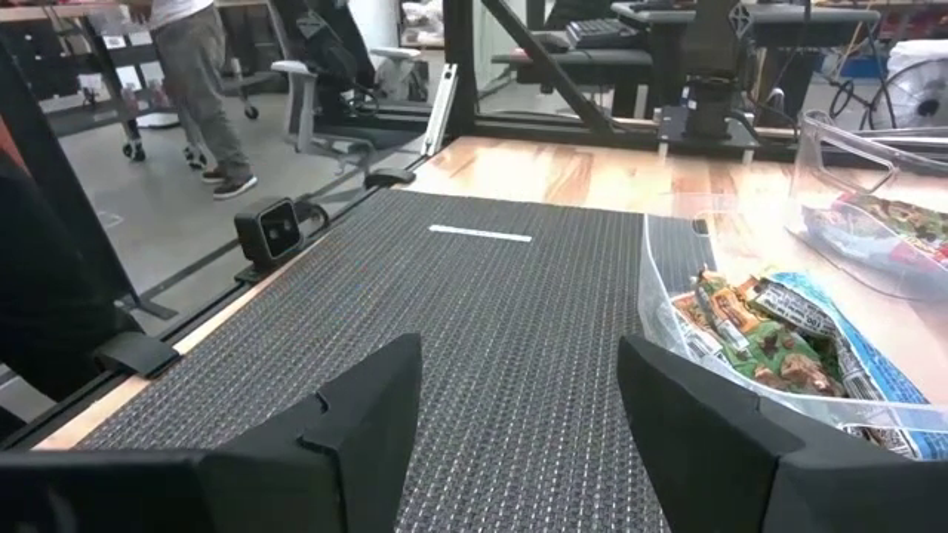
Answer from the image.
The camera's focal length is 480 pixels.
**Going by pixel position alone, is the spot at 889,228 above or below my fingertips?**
Above

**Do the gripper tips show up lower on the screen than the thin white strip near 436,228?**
Yes

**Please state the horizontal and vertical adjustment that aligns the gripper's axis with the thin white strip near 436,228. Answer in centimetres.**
Left 5.3 centimetres; down 7.6 centimetres

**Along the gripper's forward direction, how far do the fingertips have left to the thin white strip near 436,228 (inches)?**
Around 14.6 inches

